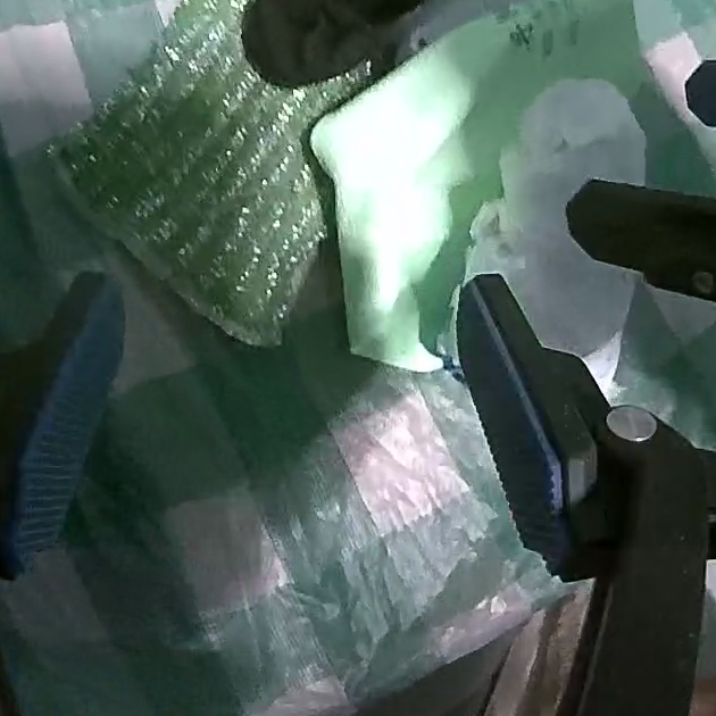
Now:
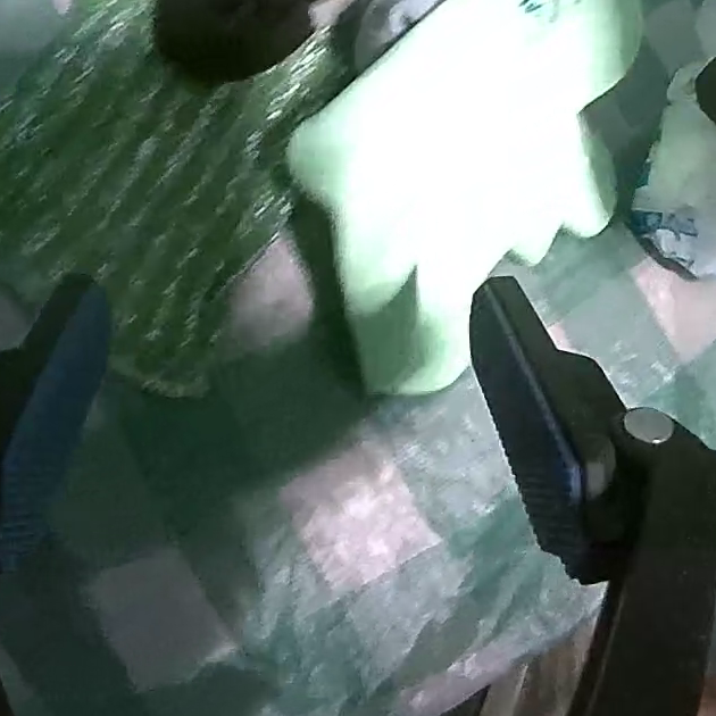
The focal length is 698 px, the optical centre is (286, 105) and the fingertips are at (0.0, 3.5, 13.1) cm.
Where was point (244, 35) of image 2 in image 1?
[319, 49]
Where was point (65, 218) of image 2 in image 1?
[170, 188]
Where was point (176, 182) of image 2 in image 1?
[262, 164]
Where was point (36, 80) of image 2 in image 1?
[149, 75]
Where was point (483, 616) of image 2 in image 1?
[507, 558]
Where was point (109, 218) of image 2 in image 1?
[208, 190]
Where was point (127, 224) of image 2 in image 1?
[223, 195]
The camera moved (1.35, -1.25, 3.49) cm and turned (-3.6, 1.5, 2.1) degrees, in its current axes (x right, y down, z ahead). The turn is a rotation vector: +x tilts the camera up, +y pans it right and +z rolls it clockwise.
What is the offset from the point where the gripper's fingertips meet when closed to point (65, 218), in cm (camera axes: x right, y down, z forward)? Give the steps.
Same point in image 1: (170, 188)
Lens distortion: too large to triangulate
Depth by eye: about 14.2 cm
Right of the camera: about -4.7 cm
Down from the camera: about 2.4 cm
Offset = (right, down, depth) - fingertips = (-4.7, 2.4, 14.2) - (0.0, 3.5, 13.1) = (-4.7, -1.1, 1.1) cm
Would closing now pinch that exact spot? maybe
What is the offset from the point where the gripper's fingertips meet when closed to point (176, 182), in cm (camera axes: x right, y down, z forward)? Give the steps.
Same point in image 1: (262, 164)
Lens distortion: small
With the camera's turn undone = (262, 164) rotated by (3.6, -1.5, -2.1) degrees = (245, 121)
Disparity in x = 245 - 176 = 69 px
Pixels from centre = 245 - 286 = -41 px
Depth = (focal length * move right - pixels from centre * move ahead) / disparity = (698 * 1.35 - (-41) * 3.49) / 69 = (942.3 - (-143.09)) / 69 = 1085.39 / 69 = 15.7 cm
Right of the camera = (x - centre x) * depth / focal length = (176 - 286) * 15.7 / 698 = -2.5 cm
Down from the camera = (y - centre y) * depth / focal length = (182 - 105) * 15.7 / 698 = 1.7 cm
Offset = (right, down, depth) - fingertips = (-2.5, 1.7, 15.7) - (0.0, 3.5, 13.1) = (-2.5, -1.8, 2.6) cm
Would closing now pinch that exact spot? no
